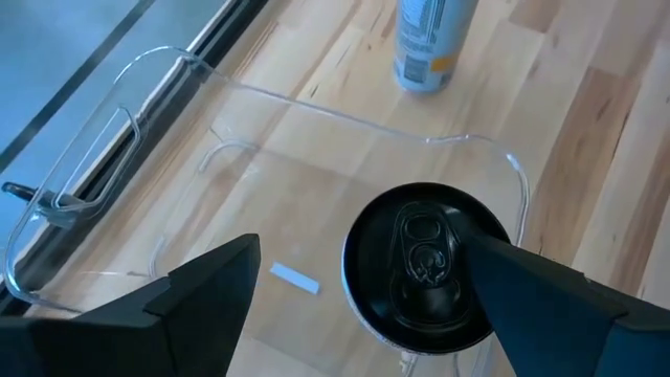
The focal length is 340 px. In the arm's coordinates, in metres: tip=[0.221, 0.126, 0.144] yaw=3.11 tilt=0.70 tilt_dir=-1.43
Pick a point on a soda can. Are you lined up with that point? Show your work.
Soda can: at (425, 266)
Where the gripper would land, going straight down: (368, 250)
Gap right in the picture ≈ 0.018 m
Gap up in the picture ≈ -0.005 m
Picture right, in the arm's axes = (cos(yaw), sin(yaw)) = (cos(3.11), sin(3.11)) = (-1.000, 0.032)
Picture up, in the arm's axes = (-sin(yaw), cos(yaw)) = (-0.032, -1.000)
Move = gap right × picture right + gap up × picture up = 0.018 × (-1.000, 0.032) + (-0.005) × (-0.032, -1.000) = (-0.018, 0.006) m
New position = tip + move = (0.221, 0.126) + (-0.018, 0.006) = (0.203, 0.132) m
Length of the move = √((-0.018)² + 0.006²) = 0.019 m
Lined up (within 0.02 m)? 0.019 < 0.02, so yes
